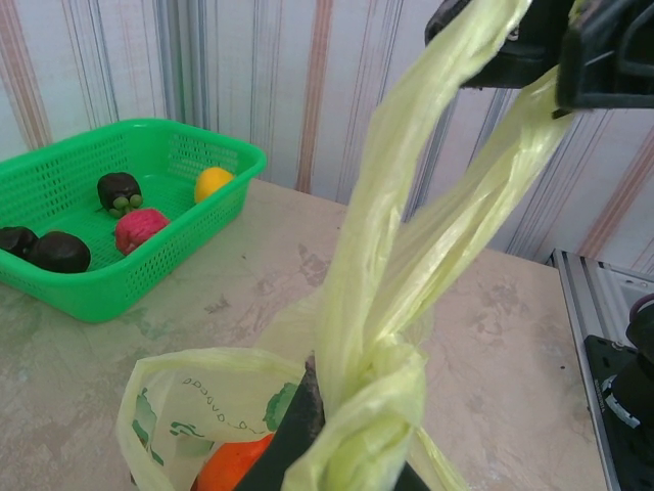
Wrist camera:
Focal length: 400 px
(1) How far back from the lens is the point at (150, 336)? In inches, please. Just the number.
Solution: 17.1
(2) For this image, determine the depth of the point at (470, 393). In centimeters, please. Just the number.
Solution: 42.8
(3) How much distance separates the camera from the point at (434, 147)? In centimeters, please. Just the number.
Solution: 67.4
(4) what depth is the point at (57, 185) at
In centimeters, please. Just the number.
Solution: 55.4
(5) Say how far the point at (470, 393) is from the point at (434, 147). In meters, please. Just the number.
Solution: 0.408
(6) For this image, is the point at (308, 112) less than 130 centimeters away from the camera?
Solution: yes
